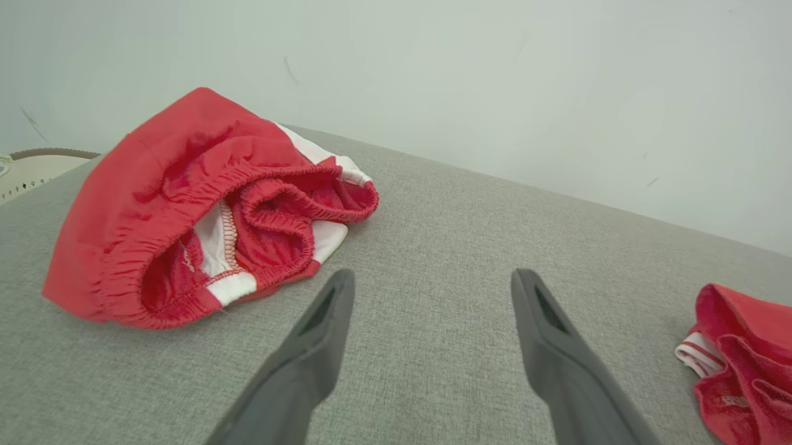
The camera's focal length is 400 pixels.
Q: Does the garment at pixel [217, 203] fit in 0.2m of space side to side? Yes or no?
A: yes
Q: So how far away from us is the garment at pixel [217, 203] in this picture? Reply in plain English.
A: The garment at pixel [217, 203] sits 0.207m from the camera.
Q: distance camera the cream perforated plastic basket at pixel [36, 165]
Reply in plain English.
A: The camera sees the cream perforated plastic basket at pixel [36, 165] at a depth of 0.602m.
